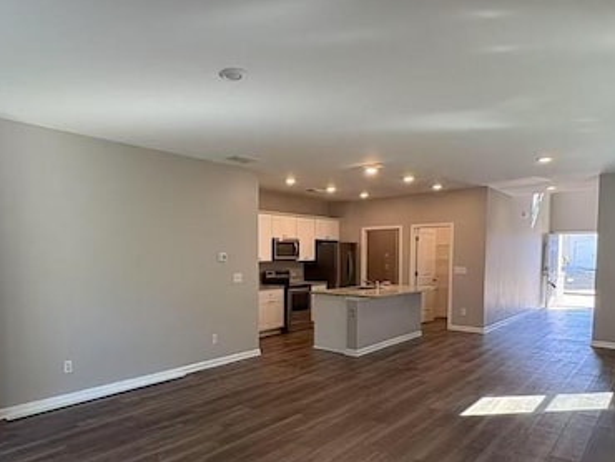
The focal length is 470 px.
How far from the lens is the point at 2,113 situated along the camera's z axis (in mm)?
3770

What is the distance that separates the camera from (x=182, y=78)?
128 inches

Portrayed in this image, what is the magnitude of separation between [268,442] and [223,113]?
9.05 feet

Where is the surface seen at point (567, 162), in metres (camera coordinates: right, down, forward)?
(3.31, -0.84, 6.98)

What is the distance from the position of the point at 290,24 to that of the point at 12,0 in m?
1.37

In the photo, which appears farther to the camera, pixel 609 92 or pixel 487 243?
pixel 487 243

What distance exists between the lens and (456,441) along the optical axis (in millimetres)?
3819

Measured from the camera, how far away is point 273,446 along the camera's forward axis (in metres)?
3.49

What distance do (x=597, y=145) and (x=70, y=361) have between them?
620cm

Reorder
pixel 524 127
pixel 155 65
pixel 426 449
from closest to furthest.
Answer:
pixel 155 65
pixel 426 449
pixel 524 127

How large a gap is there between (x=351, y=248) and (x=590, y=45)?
7632 millimetres

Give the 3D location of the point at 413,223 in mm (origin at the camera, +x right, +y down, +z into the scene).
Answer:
(2077, -91, 10294)

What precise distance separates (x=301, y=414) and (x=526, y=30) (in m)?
3.30

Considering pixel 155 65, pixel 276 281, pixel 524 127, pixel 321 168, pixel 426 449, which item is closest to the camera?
pixel 155 65

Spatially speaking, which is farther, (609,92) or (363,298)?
(363,298)

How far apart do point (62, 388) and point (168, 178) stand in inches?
104

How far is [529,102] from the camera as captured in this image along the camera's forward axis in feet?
13.8

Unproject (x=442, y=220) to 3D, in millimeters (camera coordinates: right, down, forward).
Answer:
(2555, -146, 9900)

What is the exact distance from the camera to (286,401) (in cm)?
461

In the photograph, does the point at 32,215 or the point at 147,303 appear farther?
the point at 147,303

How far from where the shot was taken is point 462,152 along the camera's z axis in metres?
6.08

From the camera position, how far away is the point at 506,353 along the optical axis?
7.40 m

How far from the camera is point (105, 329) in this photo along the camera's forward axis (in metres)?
4.61
